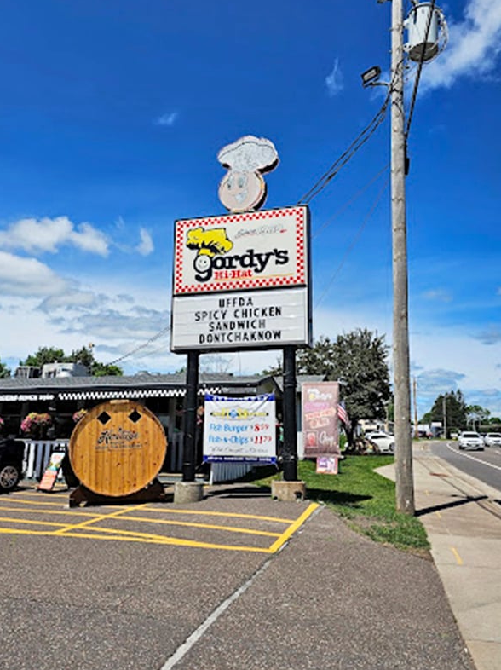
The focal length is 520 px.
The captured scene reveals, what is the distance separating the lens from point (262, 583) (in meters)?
5.32

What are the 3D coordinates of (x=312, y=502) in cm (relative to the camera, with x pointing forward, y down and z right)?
(1018, 330, 121)

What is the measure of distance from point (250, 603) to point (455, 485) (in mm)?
14353

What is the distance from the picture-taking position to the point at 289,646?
3884 mm

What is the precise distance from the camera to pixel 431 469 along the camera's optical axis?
2413cm

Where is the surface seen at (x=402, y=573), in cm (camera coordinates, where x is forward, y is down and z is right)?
(613, 283, 180)

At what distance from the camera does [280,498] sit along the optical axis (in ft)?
33.5

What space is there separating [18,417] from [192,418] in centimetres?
1496

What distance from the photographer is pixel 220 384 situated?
1627cm

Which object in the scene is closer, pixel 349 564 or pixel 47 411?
pixel 349 564

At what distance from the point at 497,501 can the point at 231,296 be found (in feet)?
29.8

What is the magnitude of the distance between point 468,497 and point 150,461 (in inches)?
354

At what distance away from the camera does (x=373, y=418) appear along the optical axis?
1488 inches

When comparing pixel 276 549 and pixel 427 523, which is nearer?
pixel 276 549

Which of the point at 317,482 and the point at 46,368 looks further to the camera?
the point at 46,368

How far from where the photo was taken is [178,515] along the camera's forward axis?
345 inches

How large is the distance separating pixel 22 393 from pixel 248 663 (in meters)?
16.3

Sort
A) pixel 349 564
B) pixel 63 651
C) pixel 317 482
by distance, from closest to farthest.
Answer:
pixel 63 651 < pixel 349 564 < pixel 317 482

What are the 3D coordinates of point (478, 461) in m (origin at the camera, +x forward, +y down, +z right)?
(30.43, 7.42, 13.35)

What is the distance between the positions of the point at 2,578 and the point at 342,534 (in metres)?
4.59

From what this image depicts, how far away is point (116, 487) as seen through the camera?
1012cm

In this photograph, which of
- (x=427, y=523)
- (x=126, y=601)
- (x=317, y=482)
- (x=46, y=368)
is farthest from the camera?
(x=46, y=368)

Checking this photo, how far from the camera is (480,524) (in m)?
10.1
